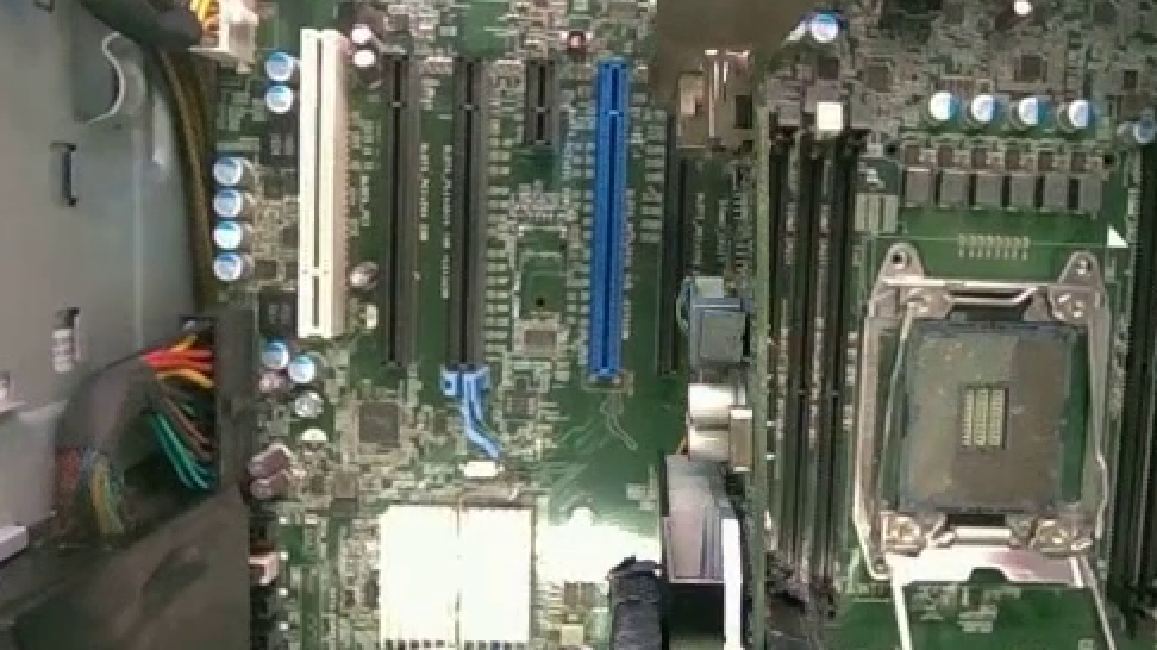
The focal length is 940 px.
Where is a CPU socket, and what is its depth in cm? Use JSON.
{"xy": [982, 375], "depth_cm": 28.4}
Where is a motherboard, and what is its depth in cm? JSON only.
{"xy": [474, 232], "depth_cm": 27.4}
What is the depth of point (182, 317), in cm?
25.3
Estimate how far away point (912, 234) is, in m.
0.28
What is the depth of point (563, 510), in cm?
28.4
